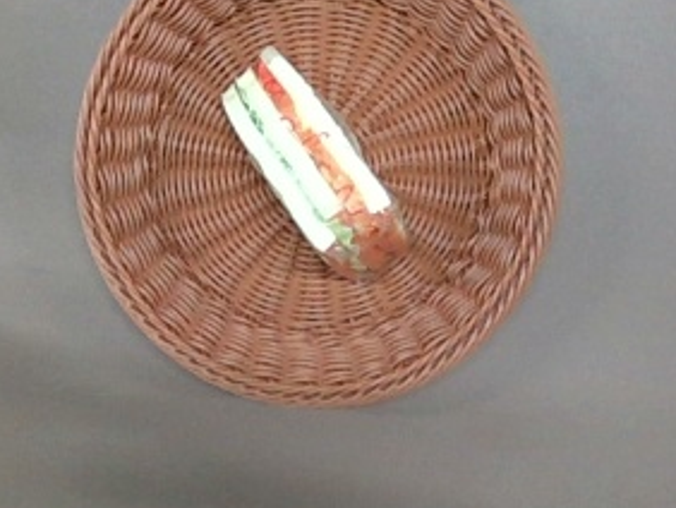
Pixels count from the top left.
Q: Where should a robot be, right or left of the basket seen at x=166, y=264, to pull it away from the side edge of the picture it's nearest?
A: right
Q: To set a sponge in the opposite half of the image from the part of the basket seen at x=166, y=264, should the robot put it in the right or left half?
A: right
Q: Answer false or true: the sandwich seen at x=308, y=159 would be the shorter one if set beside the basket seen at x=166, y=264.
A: true
